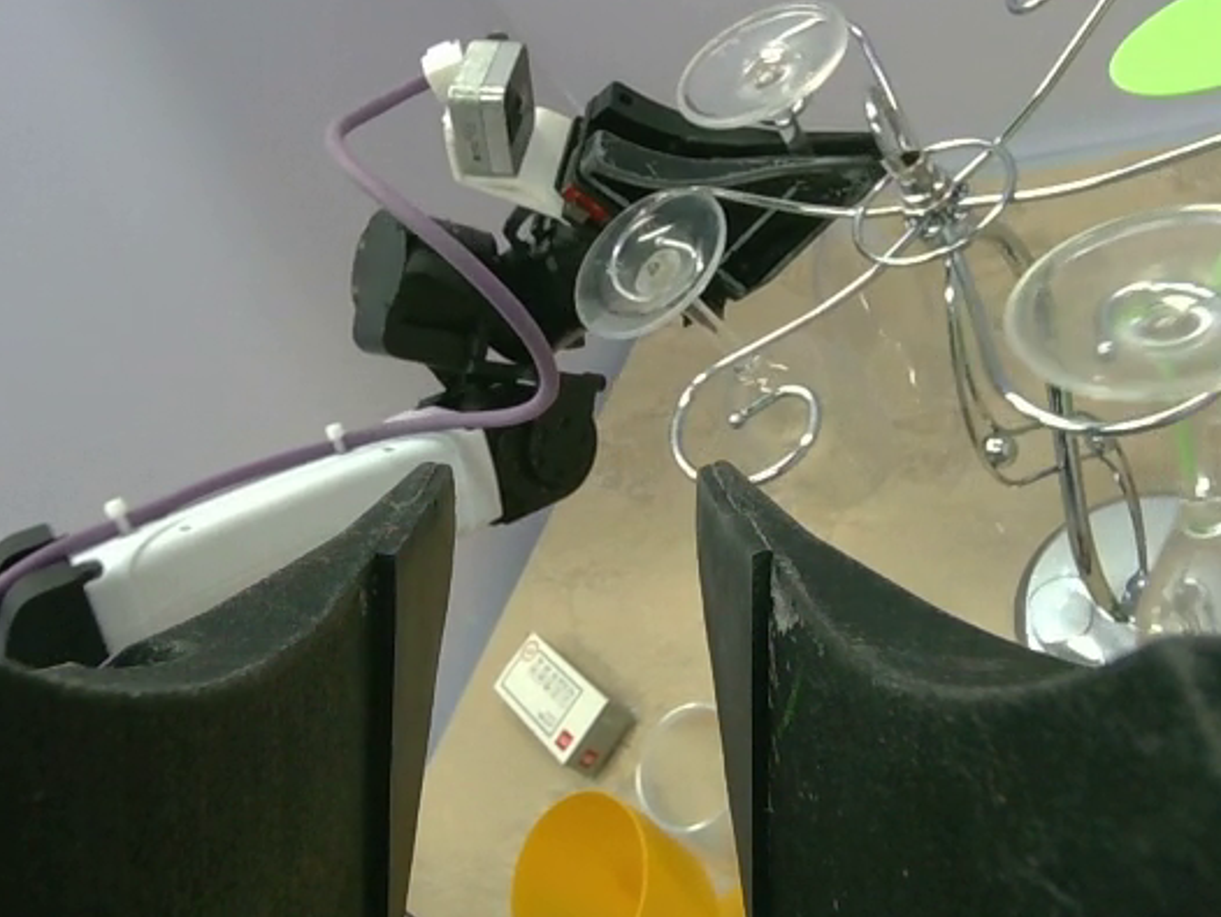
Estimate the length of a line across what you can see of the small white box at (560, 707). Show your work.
Actual size ≈ 5.5 cm
Endpoints: (537, 736), (584, 678)
Size in the image = √((584 − 537)² + (736 − 678)²) = 75 px
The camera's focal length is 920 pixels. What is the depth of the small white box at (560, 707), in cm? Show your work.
Distance from the camera = focal length × actual size / size in the image = 920 × 5.5 / 75 = 67.5 cm
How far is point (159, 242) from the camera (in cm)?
69.3
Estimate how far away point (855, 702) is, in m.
0.063
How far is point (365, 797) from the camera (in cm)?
8.8
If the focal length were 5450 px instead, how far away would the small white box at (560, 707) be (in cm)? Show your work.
Distance from the camera = focal length × actual size / size in the image = 5450 × 5.5 / 75 = 399.7 cm
